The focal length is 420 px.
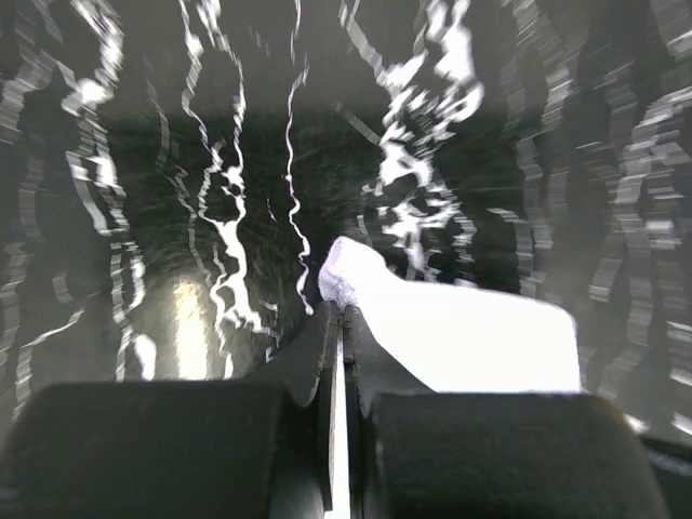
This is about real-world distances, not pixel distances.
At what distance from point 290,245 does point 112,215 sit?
9.4cm

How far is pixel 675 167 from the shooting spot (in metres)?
0.261

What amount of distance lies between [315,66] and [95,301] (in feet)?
0.563

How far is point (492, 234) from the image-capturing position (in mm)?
249

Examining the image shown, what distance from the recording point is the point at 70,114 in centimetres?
21.1

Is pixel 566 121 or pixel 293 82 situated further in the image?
pixel 566 121

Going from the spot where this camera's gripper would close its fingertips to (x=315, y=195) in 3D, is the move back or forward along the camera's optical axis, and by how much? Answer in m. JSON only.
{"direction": "forward", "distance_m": 0.083}

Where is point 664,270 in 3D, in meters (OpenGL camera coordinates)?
(0.203, -0.005, -0.267)

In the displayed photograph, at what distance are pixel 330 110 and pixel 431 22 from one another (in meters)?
0.076

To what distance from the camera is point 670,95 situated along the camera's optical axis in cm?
25.6

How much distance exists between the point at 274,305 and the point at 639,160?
0.782 ft

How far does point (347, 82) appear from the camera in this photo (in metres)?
0.229

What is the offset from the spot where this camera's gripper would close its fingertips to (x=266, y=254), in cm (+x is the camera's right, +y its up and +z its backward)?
(-4.3, 2.4, -8.3)

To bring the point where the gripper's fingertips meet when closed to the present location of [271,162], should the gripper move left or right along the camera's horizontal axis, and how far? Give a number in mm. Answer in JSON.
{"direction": "left", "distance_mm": 39}

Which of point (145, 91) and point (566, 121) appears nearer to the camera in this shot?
point (145, 91)

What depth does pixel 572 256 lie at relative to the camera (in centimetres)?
25.8

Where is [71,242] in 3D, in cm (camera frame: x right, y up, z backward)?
(-14.4, 1.1, -21.8)

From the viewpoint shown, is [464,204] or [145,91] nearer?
[145,91]

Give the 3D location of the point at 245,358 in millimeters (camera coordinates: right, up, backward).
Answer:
(-57, -53, -236)

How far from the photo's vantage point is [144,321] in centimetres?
22.7

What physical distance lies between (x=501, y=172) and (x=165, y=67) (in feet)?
0.630

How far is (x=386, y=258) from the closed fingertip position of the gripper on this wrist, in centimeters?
9.8

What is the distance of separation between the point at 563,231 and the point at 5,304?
12.36 inches

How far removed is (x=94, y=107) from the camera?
0.213m

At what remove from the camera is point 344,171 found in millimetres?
233
